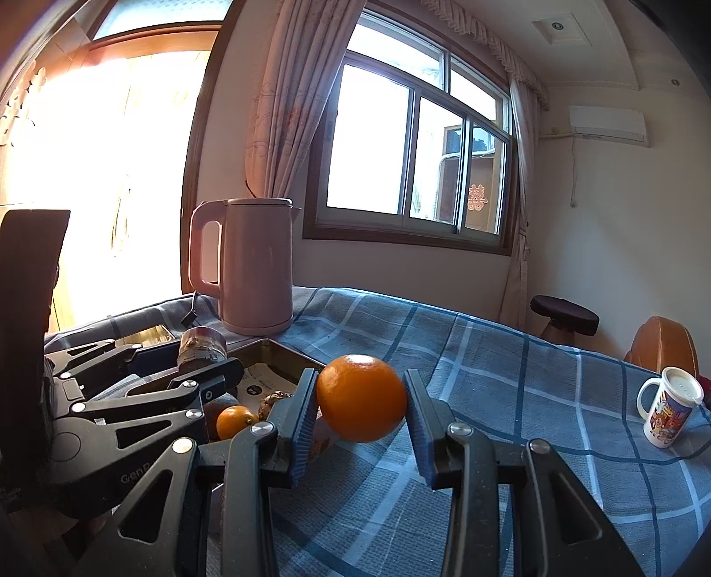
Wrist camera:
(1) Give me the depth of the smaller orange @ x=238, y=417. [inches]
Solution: 6.8
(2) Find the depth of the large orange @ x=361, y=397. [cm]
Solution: 9.6
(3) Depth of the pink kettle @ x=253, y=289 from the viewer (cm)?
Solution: 42.4
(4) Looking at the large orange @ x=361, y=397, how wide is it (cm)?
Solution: 3.3
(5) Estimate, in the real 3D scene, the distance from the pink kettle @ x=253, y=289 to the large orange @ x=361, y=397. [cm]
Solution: 37.6
